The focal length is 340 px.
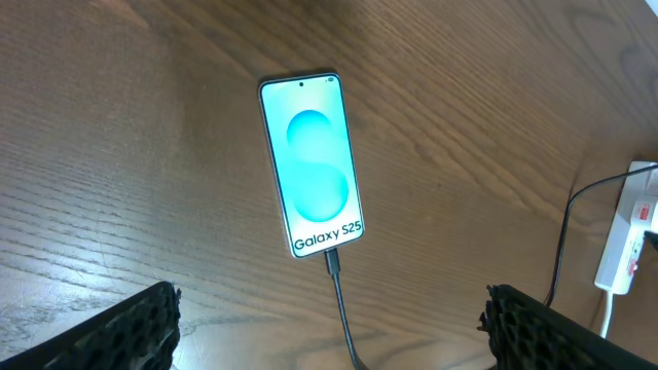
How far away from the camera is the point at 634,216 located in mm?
488

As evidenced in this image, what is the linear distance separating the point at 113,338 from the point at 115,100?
0.196 meters

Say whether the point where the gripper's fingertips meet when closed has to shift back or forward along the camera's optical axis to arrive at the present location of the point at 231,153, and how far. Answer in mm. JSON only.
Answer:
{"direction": "forward", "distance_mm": 159}

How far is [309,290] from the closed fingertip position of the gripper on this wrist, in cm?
21.1

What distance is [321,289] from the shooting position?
11.89 inches

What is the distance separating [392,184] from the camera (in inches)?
12.69

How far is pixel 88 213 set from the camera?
219mm

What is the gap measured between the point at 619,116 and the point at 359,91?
1.443 feet

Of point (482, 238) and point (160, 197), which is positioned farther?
point (482, 238)

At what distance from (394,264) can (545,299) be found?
0.273 meters

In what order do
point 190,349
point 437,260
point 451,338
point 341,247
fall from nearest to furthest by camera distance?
1. point 190,349
2. point 341,247
3. point 437,260
4. point 451,338

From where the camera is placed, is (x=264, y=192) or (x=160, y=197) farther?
(x=264, y=192)

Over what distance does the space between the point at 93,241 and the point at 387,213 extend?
23.7 cm

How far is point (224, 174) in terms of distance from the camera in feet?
0.834

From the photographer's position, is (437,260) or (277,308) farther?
(437,260)

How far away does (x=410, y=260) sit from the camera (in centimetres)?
34.4

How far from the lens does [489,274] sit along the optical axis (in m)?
0.400

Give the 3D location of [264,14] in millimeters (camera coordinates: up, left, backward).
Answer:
(130, 51, -253)

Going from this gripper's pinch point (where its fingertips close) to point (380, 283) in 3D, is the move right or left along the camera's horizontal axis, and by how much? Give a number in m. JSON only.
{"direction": "right", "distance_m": 0.050}

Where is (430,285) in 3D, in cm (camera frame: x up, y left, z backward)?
(-10.7, -10.6, -35.9)

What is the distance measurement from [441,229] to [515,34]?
235mm

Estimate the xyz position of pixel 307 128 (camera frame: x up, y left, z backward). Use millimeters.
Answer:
(46, 19, -270)

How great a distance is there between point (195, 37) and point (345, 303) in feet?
0.839

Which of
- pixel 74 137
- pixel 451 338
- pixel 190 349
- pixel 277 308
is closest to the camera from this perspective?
pixel 74 137

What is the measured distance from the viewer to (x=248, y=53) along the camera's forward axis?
251mm

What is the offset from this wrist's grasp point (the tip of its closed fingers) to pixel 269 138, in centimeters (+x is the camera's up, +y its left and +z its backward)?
(7.1, 4.7, -16.4)

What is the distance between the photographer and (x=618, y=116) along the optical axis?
1.584 ft
